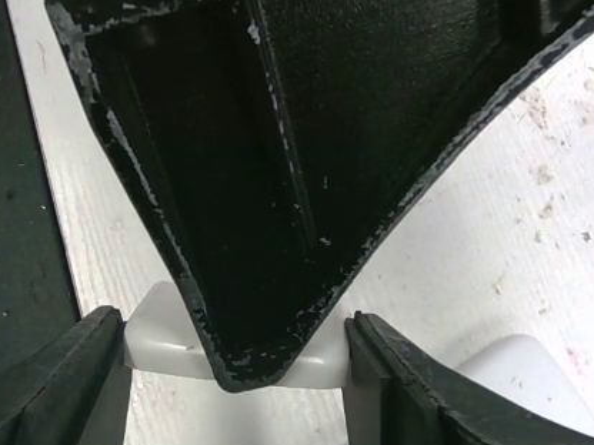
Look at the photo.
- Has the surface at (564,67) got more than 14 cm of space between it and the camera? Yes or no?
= Yes
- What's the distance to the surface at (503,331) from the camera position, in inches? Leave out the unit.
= 10.6
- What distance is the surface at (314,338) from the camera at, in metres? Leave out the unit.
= 0.136
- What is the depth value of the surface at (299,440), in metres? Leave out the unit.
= 0.246
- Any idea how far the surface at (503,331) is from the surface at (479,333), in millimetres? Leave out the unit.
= 11
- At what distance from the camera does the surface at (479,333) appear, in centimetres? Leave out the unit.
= 26.8
